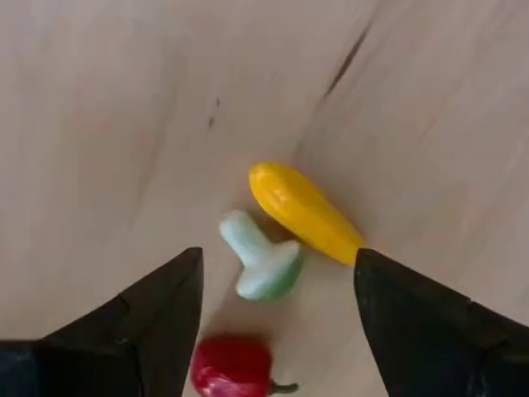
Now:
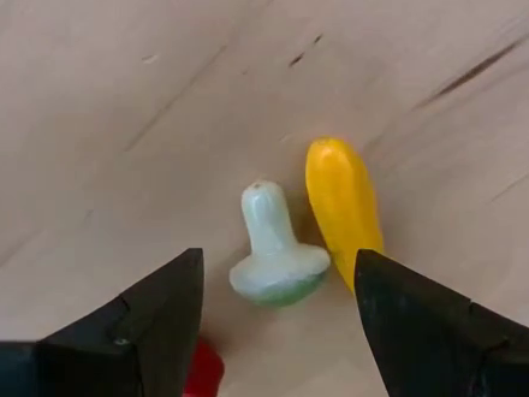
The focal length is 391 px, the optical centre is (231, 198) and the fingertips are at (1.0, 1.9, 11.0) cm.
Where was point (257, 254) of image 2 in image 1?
[248, 266]
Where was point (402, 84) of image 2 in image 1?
[294, 100]
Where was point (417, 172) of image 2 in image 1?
[345, 151]
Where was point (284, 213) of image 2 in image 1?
[253, 227]
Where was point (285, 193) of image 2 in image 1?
[247, 212]
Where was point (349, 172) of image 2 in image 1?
[280, 182]
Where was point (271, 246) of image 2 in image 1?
[255, 256]
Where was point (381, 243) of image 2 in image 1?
[344, 221]
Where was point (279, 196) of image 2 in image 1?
[244, 217]
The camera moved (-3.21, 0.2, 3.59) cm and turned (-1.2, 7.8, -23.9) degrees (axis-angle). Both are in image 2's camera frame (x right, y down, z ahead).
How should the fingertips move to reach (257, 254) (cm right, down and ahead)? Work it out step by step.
In image 1: (248, 266)
Lens distortion: small
With the camera's turn undone = (248, 266) rotated by (1.2, -7.8, 23.9) degrees = (169, 248)
Shift in x = 169 − 257 = -88 px
Pixels from centre = 169 − 231 = -62 px
Depth = (focal length × move right − pixels from centre × move ahead) / shift = (391 × (-3.21) − (-62) × 3.59) / (-88) = (-1255.11 − (-222.58)) / (-88) = -1032.53 / (-88) = 11.7 cm
Right of the camera = (x − centre x) × depth / focal length = (257 − 231) × 11.7 / 391 = 0.8 cm
Down from the camera = (y − centre y) × depth / focal length = (254 − 198) × 11.7 / 391 = 1.7 cm
Offset = (right, down, depth) − fingertips = (0.8, 1.7, 11.7) − (1.0, 1.9, 11.0) = (-0.2, -0.2, 0.7) cm
Between the fingers? maybe
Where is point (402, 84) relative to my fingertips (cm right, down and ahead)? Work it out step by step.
In image 1: (294, 100)
Lens distortion: small
With the camera's turn undone = (294, 100) rotated by (1.2, -7.8, 23.9) degrees = (277, 116)
Shift in x = 277 − 402 = -125 px
Pixels from centre = 277 − 231 = 46 px
Depth = (focal length × move right − pixels from centre × move ahead) / shift = (391 × (-3.21) − 46 × 3.59) / (-125) = (-1255.11 − 165.14) / (-125) = -1420.25 / (-125) = 11.4 cm
Right of the camera = (x − centre x) × depth / focal length = (402 − 231) × 11.4 / 391 = 5.0 cm
Down from the camera = (y − centre y) × depth / focal length = (84 − 198) × 11.4 / 391 = -3.3 cm
Offset = (right, down, depth) − fingertips = (5.0, -3.3, 11.4) − (1.0, 1.9, 11.0) = (4.0, -5.2, 0.4) cm
Between the fingers? no
